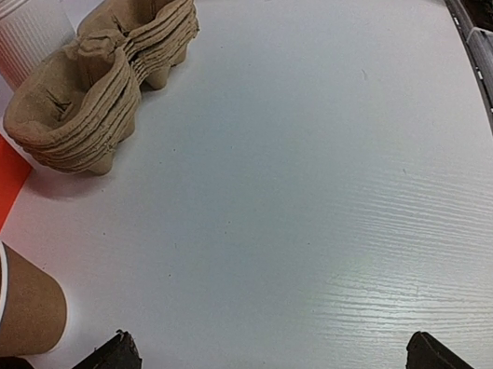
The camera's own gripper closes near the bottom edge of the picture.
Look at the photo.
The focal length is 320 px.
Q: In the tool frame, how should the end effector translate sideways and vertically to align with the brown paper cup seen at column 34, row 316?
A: You'd move 15.2 cm left and 4.8 cm down.
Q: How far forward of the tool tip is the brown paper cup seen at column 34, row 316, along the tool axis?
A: About 4.0 cm.
